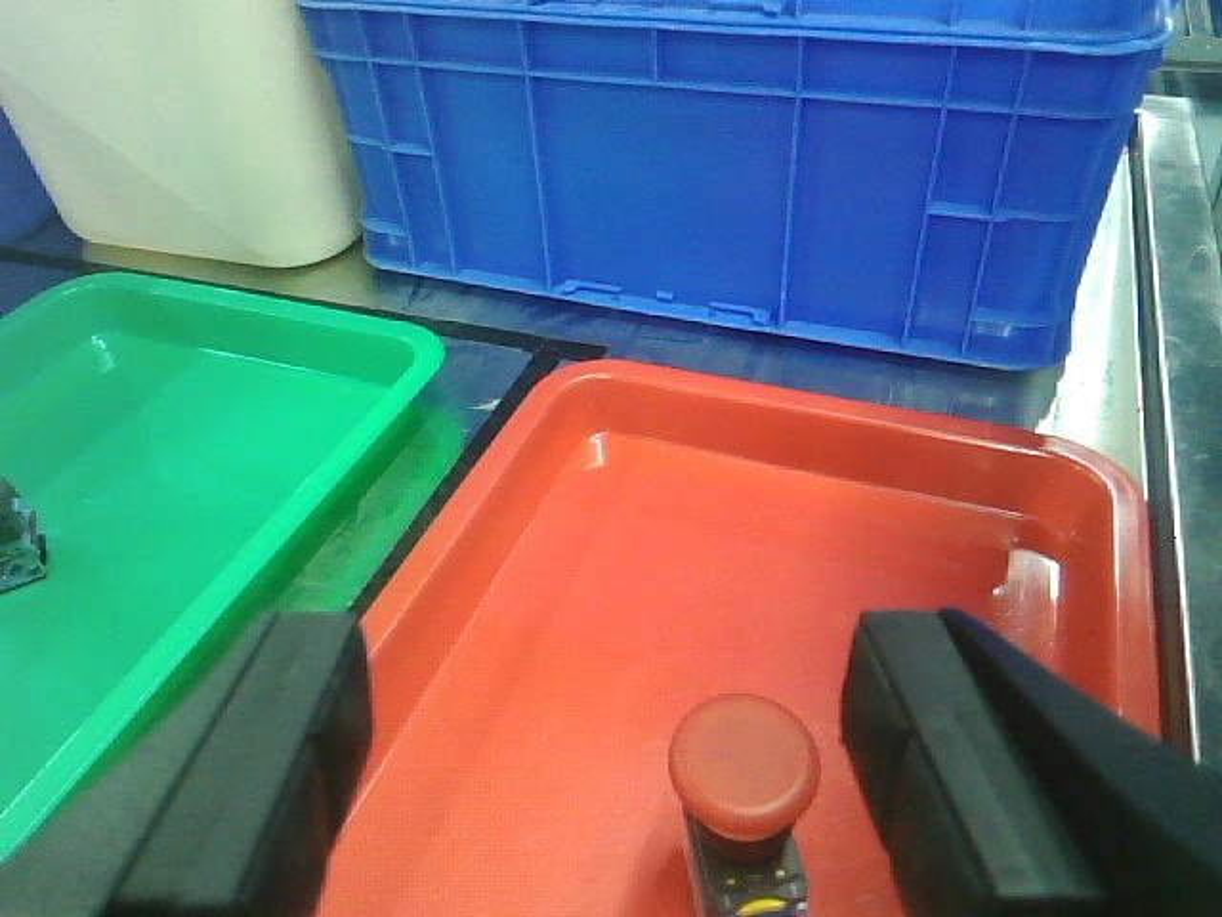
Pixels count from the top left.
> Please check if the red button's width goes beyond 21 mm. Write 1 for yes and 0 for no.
1
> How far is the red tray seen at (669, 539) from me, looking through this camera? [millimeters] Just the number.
402
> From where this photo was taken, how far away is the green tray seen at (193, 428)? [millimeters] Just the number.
482
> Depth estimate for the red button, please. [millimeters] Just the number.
239
